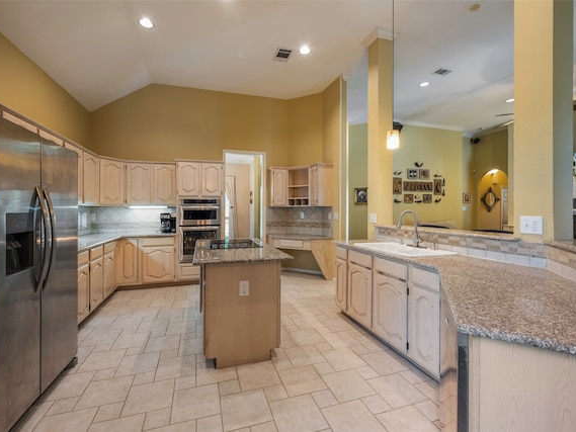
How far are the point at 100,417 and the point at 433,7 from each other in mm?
4738

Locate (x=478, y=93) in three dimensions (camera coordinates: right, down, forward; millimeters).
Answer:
(3647, -2355, 5268)

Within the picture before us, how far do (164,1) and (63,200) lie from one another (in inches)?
95.6

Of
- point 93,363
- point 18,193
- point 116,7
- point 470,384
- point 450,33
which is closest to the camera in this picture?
point 470,384

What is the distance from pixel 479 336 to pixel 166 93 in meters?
5.48

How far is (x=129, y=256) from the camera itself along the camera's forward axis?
4.12 meters

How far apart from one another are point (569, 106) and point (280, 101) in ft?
14.9

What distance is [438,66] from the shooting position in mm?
4310

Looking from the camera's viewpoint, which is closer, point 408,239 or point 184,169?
point 408,239

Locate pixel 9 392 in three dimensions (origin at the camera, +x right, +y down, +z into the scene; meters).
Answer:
(-1.55, 0.98, 1.43)

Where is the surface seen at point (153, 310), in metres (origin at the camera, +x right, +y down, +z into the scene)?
(-1.75, 1.22, 3.40)

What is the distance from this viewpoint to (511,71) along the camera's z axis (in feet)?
14.6

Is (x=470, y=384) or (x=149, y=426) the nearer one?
(x=470, y=384)

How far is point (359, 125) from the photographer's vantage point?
267 inches

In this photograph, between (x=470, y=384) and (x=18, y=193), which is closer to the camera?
(x=470, y=384)

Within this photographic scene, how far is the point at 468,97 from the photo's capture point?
5442 mm

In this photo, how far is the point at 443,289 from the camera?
1.31 m

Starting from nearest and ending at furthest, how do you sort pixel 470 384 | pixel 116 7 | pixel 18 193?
1. pixel 470 384
2. pixel 18 193
3. pixel 116 7

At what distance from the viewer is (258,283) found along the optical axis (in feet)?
7.54

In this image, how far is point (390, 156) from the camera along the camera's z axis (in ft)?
11.6

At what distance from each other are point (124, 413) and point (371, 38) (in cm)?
460

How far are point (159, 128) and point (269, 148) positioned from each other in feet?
6.78

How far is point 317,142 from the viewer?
17.3 feet
